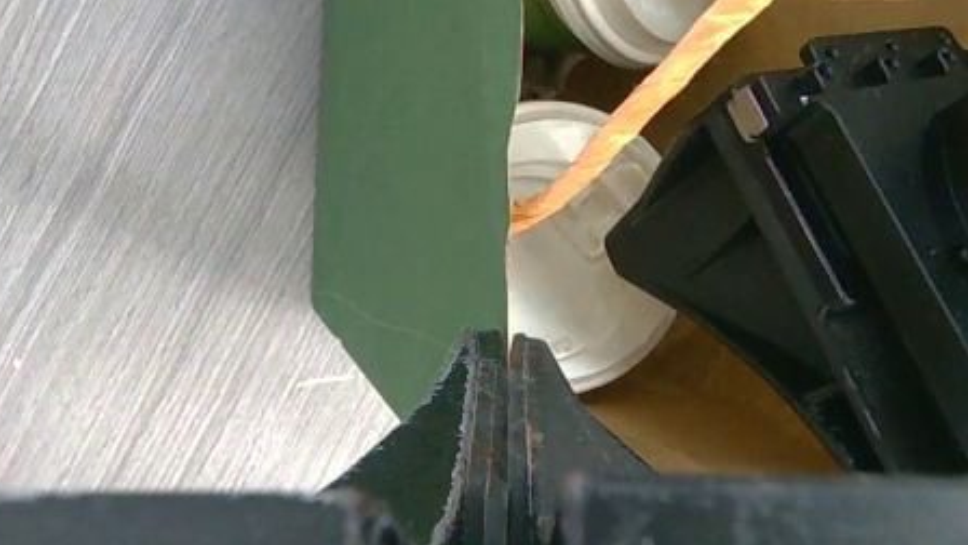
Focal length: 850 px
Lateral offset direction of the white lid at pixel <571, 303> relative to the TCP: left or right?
right
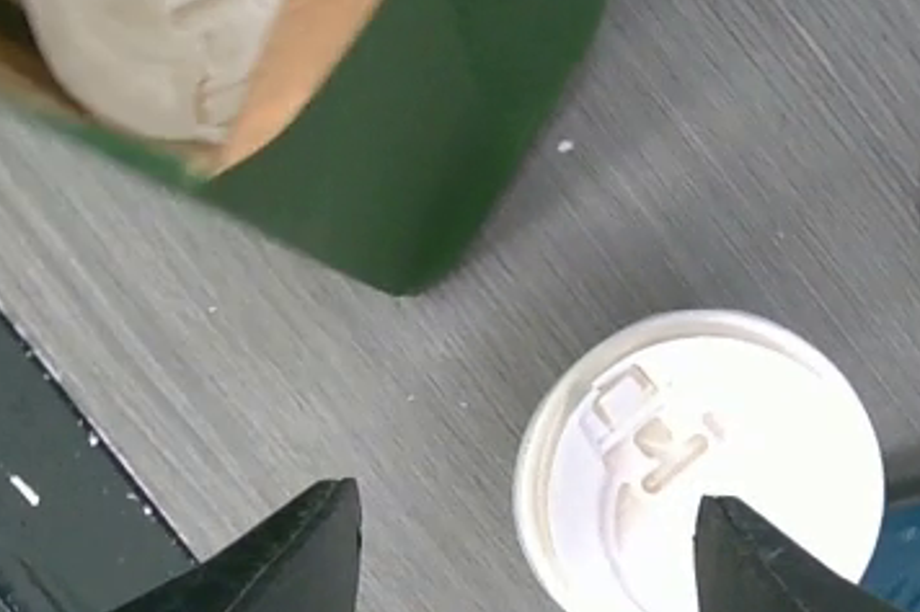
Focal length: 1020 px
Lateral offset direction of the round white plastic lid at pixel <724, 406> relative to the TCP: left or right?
right
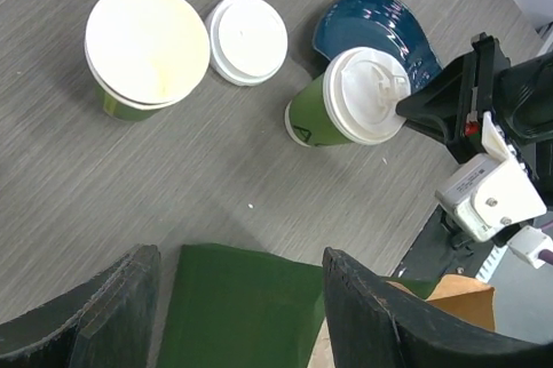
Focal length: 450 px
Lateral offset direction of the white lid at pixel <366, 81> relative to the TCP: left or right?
right
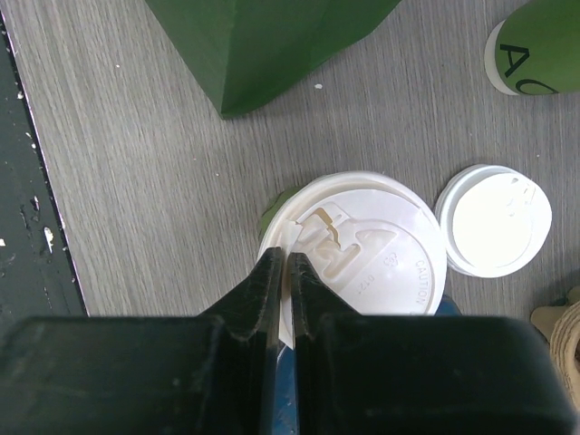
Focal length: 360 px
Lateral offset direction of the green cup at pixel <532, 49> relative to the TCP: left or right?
right
